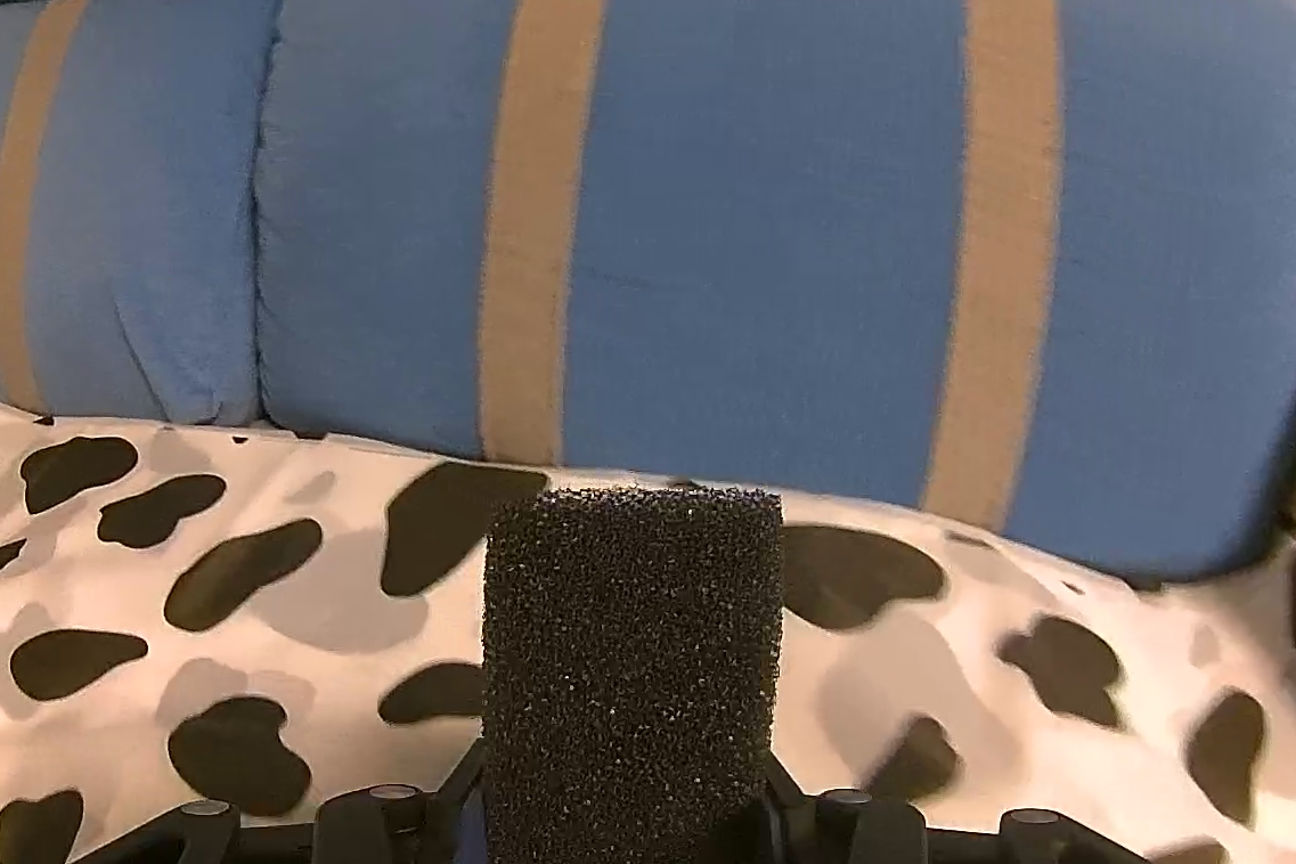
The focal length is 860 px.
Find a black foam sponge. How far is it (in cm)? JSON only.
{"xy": [629, 629], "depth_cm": 10.4}
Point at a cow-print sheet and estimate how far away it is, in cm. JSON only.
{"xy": [2, 635], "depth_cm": 33.4}
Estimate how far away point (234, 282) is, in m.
0.464
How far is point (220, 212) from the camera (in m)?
0.448
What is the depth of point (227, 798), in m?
0.292
